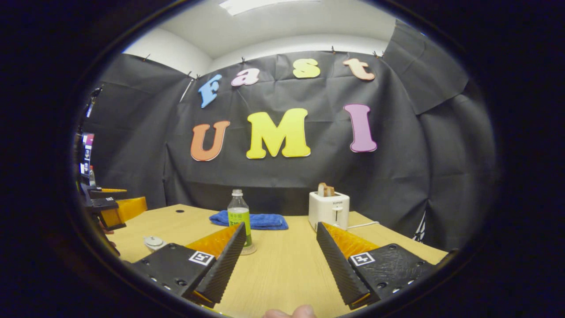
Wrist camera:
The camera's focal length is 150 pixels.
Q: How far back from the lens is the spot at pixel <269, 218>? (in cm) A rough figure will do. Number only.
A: 60
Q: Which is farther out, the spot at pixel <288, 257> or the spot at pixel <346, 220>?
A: spot at pixel <346, 220>
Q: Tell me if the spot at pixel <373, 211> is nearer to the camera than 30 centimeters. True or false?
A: False
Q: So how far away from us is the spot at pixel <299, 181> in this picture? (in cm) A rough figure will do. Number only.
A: 70
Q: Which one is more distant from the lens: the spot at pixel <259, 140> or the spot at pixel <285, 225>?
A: spot at pixel <259, 140>
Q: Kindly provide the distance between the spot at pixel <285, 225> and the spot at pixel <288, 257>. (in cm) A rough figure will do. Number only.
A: 23
